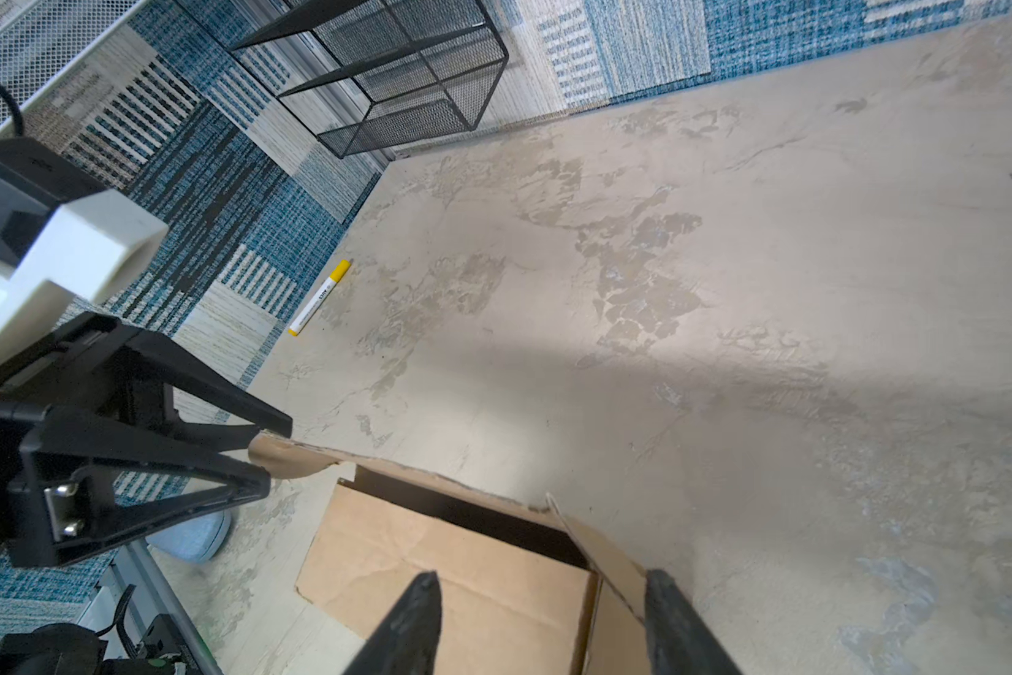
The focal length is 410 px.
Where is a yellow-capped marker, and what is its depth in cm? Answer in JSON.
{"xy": [322, 296], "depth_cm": 67.2}
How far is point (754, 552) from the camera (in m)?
0.251
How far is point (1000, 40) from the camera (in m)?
0.324
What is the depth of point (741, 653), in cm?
23.2
